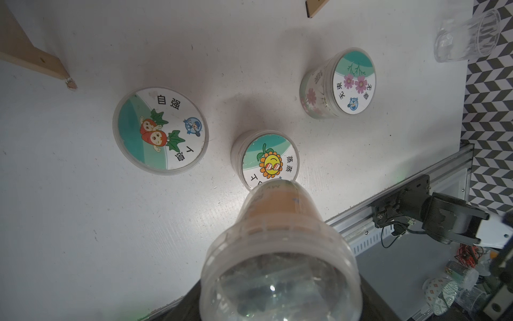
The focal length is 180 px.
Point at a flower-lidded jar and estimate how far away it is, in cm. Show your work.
Pixel: (353, 81)
Opposite edges: (324, 63), (355, 113)
Apparent span = sqrt((355 - 324)^2 + (113 - 63)^2) = 59 px
Physical span: about 8.1 cm
Depth = focal length * physical span / apparent span = 180 * 8.1 / 59 = 24.7 cm
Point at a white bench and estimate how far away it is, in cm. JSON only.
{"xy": [83, 222], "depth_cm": 24.3}
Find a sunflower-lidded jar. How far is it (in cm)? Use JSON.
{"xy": [270, 160], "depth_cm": 23.4}
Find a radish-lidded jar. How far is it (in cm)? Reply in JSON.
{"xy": [160, 130], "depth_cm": 18.0}
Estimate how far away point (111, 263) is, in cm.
26.6
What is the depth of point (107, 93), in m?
0.222
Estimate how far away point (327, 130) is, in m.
0.356
